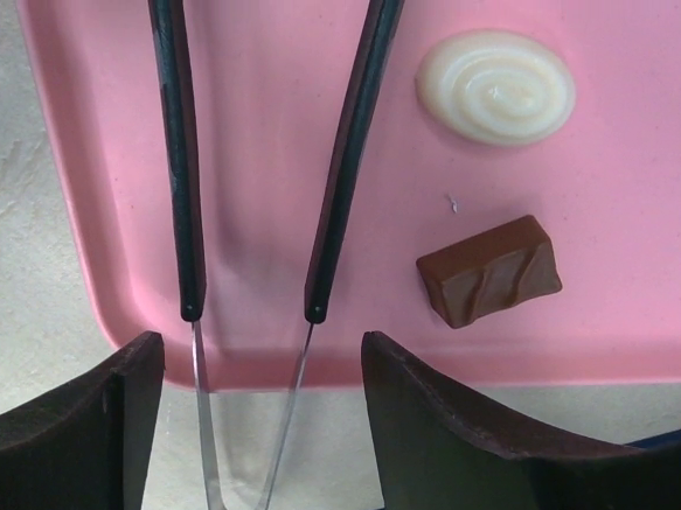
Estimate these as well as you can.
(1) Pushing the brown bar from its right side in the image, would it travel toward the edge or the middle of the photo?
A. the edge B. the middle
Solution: B. the middle
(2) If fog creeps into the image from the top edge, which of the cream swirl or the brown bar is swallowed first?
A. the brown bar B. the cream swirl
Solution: B. the cream swirl
